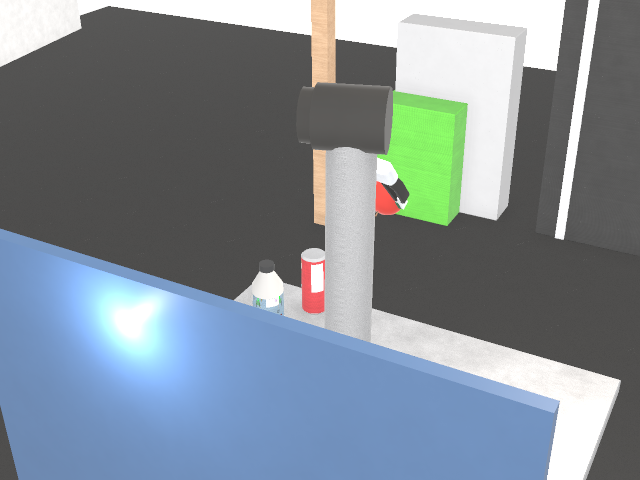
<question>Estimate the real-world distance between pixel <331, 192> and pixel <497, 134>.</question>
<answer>9.1 ft</answer>
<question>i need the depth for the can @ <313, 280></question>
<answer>5.7 ft</answer>
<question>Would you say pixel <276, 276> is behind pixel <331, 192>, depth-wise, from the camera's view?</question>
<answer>yep</answer>
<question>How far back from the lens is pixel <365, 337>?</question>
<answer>3.9 ft</answer>
